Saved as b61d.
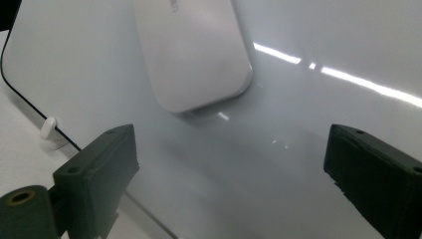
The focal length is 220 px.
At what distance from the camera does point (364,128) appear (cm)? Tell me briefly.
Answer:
Its depth is about 11.0 centimeters.
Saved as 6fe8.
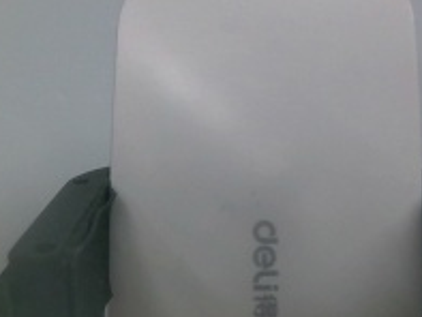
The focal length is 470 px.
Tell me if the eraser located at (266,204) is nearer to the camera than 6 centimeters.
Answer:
no
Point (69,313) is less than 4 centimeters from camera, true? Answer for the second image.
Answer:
no
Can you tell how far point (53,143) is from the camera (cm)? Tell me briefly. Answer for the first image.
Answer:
21.5 centimeters.
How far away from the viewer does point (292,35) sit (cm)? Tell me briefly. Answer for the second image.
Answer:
Looks like 8.9 centimeters.
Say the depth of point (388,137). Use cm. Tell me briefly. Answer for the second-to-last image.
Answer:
Around 10.6 centimeters.
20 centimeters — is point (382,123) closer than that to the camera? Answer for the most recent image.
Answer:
yes
